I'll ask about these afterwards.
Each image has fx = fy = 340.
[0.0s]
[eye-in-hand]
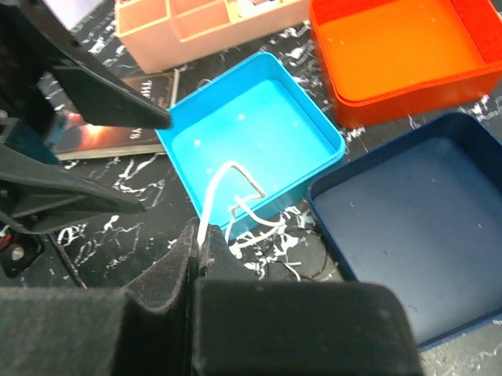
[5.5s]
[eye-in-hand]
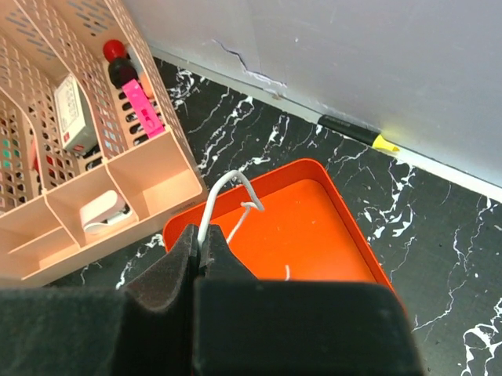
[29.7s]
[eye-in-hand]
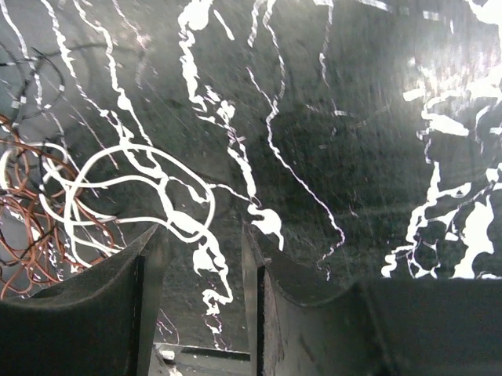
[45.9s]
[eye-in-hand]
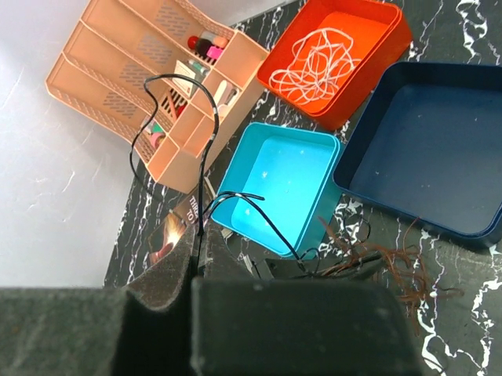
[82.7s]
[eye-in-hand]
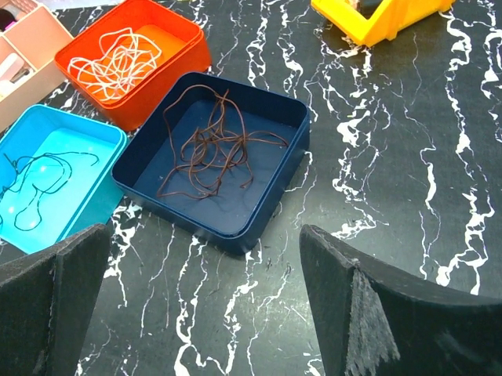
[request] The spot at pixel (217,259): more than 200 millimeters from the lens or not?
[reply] yes
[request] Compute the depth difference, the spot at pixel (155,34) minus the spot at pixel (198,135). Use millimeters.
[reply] approx. 117 millimeters
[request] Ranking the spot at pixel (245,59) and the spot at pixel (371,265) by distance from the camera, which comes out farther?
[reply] the spot at pixel (245,59)
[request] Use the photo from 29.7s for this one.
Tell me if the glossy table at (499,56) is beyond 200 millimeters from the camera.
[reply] no
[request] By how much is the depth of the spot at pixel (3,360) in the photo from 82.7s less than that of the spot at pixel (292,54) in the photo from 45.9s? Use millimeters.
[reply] 568 millimeters
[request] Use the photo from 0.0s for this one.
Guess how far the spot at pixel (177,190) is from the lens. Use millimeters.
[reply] approx. 465 millimeters
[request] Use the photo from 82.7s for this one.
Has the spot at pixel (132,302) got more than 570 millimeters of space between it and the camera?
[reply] no
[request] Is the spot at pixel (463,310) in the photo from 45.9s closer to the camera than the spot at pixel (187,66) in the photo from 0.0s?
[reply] yes
